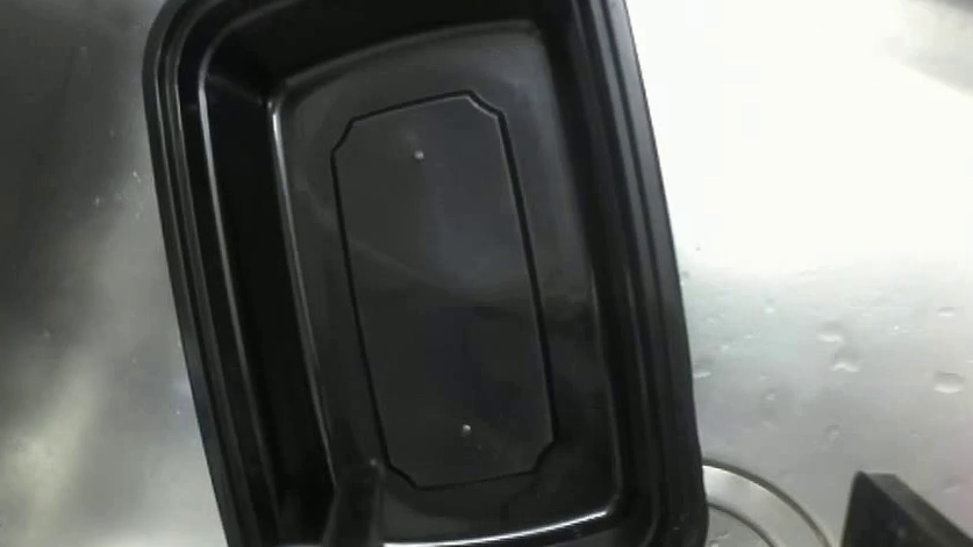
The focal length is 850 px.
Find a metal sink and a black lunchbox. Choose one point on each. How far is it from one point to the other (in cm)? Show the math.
Metal sink: at (904, 239), depth ≈ 26.3 cm
Black lunchbox: at (451, 297), depth ≈ 29.2 cm
Difference in the image plane ≈ 14.1 cm
Depth difference = 29.2 - 26.3 = 2.9 cm
Distance = sqrt(difference in the image plane^2 + depth difference^2) = sqrt(14.1^2 + 2.9^2) = 14.4 cm
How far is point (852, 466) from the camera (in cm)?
27.2
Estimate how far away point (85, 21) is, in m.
0.295
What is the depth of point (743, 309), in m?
0.276
